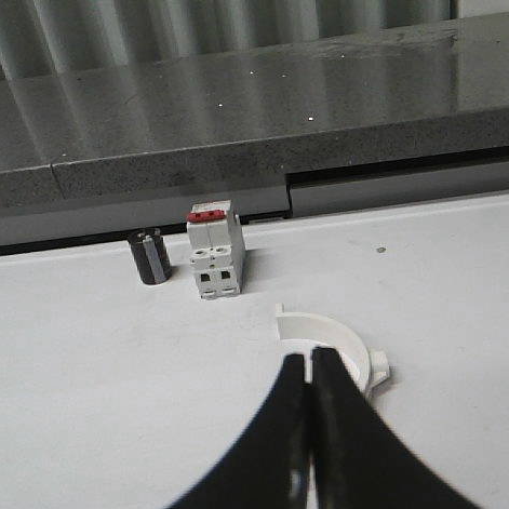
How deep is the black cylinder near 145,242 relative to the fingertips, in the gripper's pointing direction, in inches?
The along-axis distance from the fingertips to the black cylinder near 145,242 works out to 13.6 in.

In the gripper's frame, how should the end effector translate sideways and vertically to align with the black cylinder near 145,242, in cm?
Aligning the claw with the black cylinder near 145,242 in the tool frame takes 14.9 cm left and 9.2 cm down.

